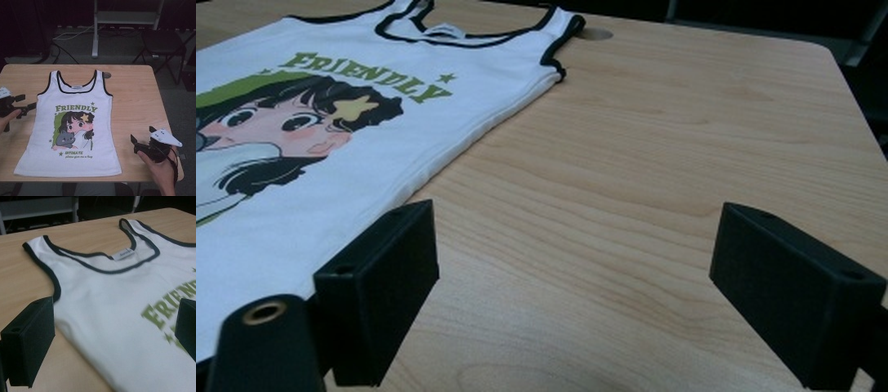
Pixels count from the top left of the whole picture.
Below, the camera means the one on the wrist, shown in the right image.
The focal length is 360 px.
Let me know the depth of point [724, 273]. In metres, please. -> 0.095 m
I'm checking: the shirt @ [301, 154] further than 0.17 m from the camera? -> yes
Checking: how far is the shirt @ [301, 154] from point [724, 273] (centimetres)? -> 23.5 cm
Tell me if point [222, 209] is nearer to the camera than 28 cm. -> yes
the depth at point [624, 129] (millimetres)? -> 246 mm
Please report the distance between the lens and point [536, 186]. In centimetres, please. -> 19.8 cm
